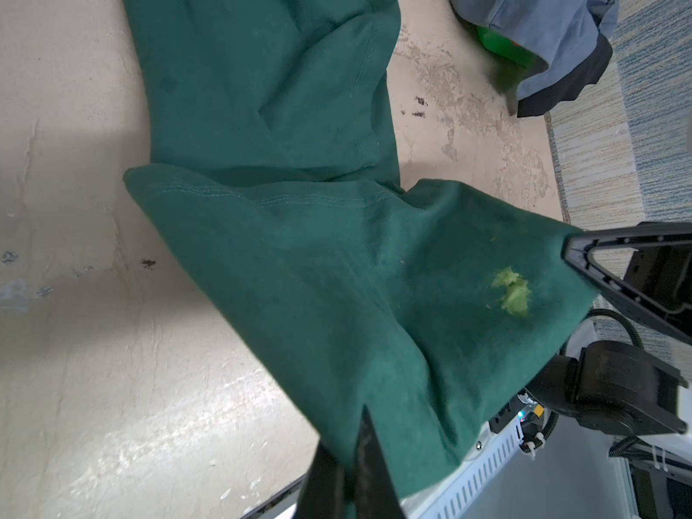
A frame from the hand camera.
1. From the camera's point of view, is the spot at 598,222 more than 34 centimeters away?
Yes.
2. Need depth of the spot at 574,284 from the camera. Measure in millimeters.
188 millimeters.
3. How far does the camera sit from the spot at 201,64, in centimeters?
21.0 centimeters.
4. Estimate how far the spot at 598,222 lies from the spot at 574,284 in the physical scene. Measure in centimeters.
50.7 centimeters.
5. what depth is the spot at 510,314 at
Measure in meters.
0.174 meters.
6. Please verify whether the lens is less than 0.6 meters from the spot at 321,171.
Yes.
